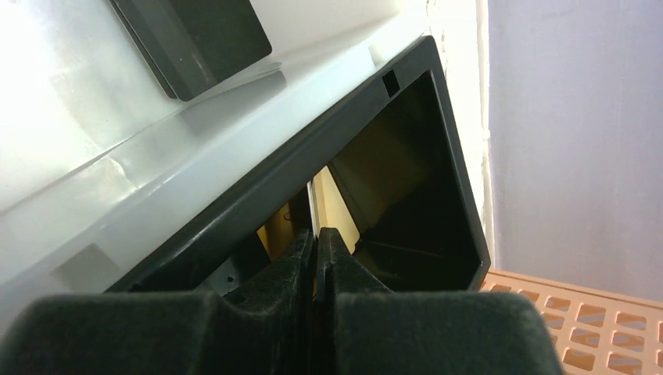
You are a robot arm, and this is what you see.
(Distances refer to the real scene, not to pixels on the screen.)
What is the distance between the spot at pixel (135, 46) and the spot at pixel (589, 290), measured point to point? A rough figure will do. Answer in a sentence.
The direct distance between the spot at pixel (135, 46) and the spot at pixel (589, 290) works out to 326 millimetres.
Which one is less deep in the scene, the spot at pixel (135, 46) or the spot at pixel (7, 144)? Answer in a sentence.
In this photo, of the spot at pixel (135, 46) and the spot at pixel (7, 144), the one closer to the camera is the spot at pixel (7, 144).
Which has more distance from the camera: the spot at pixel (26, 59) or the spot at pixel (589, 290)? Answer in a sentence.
Looking at the spot at pixel (589, 290) and the spot at pixel (26, 59), the one further back is the spot at pixel (589, 290).
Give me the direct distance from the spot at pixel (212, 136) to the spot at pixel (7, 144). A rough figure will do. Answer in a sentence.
In the real scene, the spot at pixel (212, 136) and the spot at pixel (7, 144) are separated by 71 millimetres, point to point.
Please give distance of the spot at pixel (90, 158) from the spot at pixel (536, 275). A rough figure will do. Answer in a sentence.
A straight line from the spot at pixel (90, 158) to the spot at pixel (536, 275) would be 431 millimetres long.
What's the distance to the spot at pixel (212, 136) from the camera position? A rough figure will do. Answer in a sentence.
The distance from the camera to the spot at pixel (212, 136) is 80 millimetres.
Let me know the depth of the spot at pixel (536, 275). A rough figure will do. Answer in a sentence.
Along the camera's viewing axis, the spot at pixel (536, 275) is 386 millimetres out.
